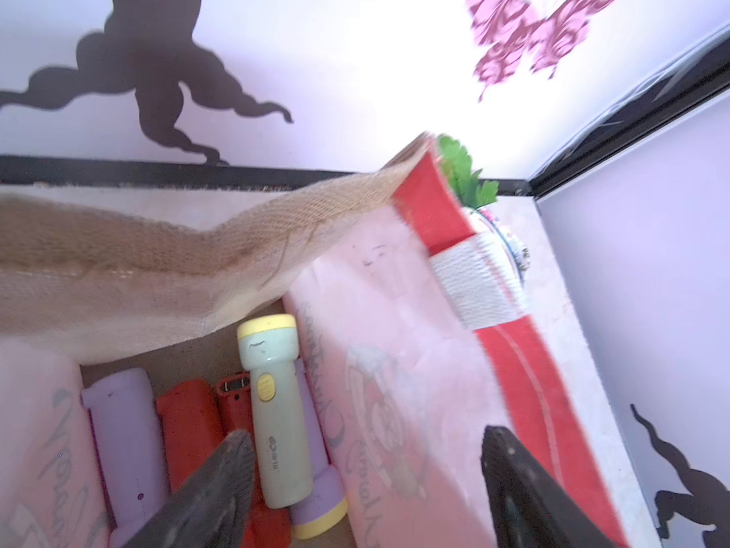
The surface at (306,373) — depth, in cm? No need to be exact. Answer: ~31 cm
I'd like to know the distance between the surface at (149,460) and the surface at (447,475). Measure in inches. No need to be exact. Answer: ~7 in
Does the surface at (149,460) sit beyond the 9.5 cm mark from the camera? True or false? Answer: True
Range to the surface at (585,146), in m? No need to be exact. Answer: ~0.60 m
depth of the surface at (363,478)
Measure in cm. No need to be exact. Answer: ~27 cm
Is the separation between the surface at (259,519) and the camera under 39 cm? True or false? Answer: True
